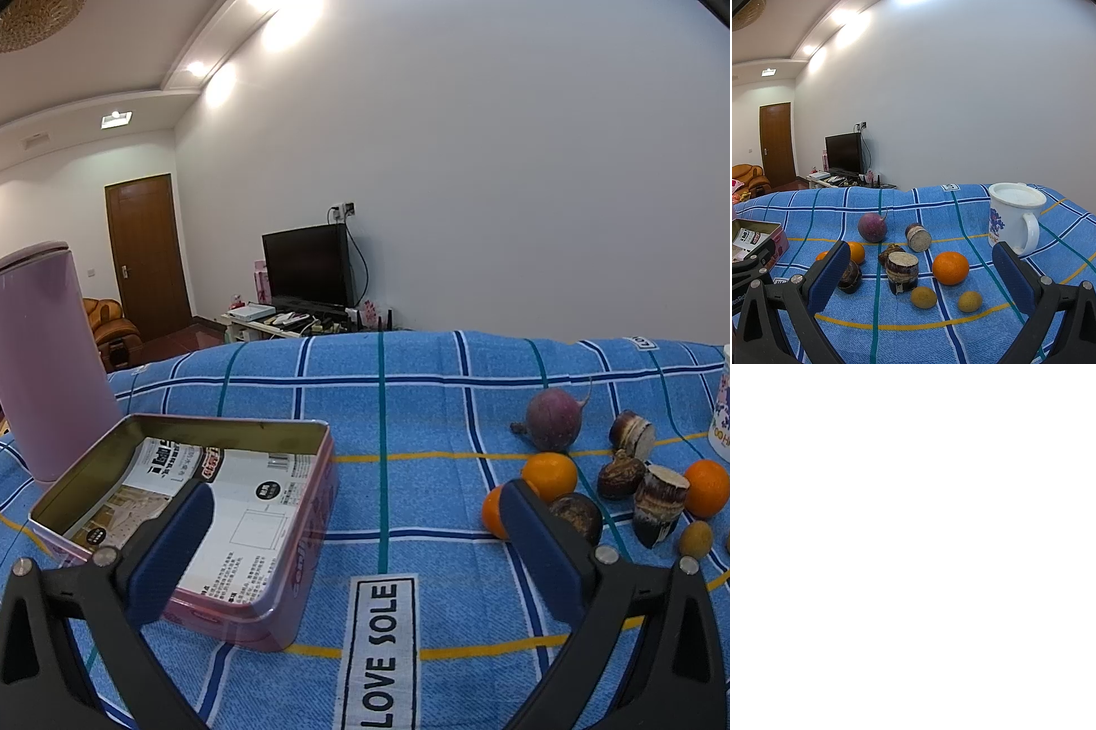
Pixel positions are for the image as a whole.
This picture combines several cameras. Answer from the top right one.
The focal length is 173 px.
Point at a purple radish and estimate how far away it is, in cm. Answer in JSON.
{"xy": [872, 231], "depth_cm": 26.9}
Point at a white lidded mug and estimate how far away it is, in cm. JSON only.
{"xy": [1015, 217], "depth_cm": 21.5}
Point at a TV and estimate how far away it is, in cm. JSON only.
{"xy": [844, 152], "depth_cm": 181.1}
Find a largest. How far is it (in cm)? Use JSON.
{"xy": [950, 267], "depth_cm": 19.2}
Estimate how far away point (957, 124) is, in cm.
115.8
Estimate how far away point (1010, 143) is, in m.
0.98
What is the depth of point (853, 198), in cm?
34.6
